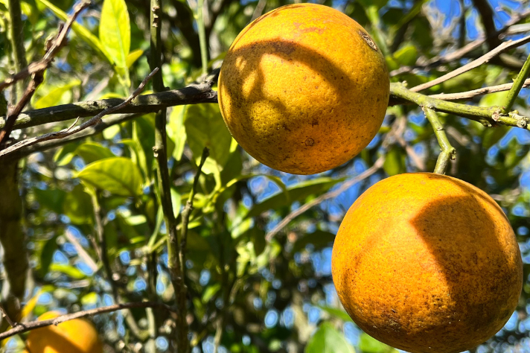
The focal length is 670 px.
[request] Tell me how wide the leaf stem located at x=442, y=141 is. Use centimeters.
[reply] Approximately 0.4 centimeters.
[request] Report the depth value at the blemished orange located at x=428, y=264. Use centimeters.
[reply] Approximately 25.2 centimeters.
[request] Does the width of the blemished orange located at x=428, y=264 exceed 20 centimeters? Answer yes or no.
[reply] No.
